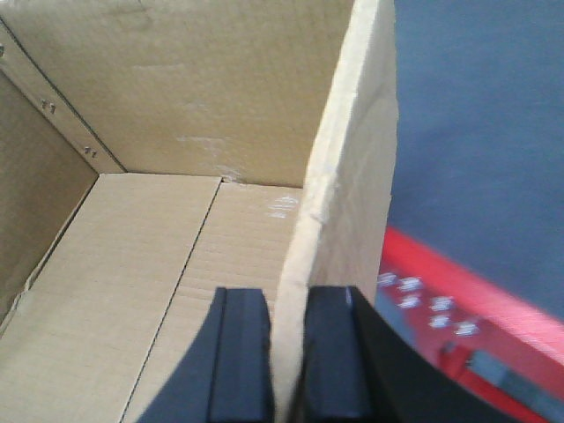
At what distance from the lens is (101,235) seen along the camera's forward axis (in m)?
0.39

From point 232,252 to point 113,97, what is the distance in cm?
15.1

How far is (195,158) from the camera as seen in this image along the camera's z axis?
1.221ft

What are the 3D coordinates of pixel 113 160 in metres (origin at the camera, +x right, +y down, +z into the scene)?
(-0.158, -0.034, 0.411)

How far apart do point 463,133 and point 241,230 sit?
1.300ft

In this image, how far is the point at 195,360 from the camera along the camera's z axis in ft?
0.26

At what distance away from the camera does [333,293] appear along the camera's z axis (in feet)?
0.32

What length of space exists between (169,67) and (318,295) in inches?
9.39

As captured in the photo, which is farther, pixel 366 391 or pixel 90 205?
pixel 90 205

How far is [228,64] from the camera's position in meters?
0.28

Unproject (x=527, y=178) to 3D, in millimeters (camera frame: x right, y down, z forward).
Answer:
(302, -23, 540)

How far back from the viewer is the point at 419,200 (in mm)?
560

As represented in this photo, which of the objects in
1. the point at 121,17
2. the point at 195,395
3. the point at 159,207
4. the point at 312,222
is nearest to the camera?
the point at 195,395

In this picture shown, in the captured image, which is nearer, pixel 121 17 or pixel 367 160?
pixel 367 160

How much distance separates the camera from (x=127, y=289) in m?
0.34

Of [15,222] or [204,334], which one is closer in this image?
[204,334]

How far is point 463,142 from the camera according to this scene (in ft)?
1.96

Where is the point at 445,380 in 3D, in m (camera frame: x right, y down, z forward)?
(0.026, 0.029, 0.070)

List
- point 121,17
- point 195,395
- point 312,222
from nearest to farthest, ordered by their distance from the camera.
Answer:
point 195,395 < point 312,222 < point 121,17

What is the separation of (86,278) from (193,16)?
0.761 feet

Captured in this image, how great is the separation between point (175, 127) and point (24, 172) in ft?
0.45

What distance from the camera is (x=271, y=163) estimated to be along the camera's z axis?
347mm
